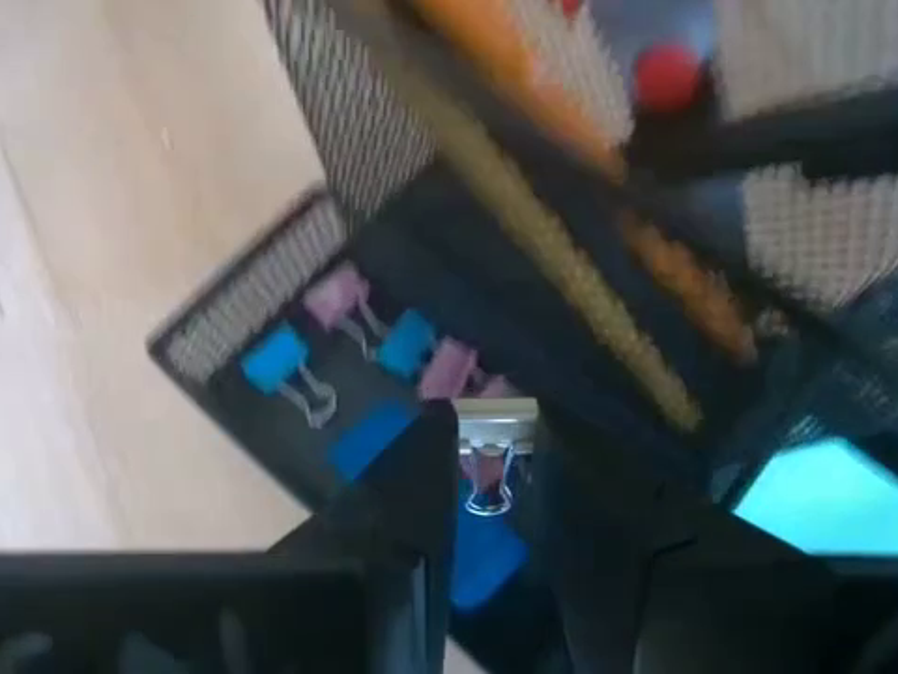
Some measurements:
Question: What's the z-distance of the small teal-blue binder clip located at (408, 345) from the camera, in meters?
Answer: 0.155m

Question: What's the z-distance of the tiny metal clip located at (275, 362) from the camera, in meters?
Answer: 0.153m

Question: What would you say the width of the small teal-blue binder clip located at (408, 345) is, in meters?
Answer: 0.012m

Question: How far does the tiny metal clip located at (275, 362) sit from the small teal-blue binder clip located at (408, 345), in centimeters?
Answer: 3.4cm

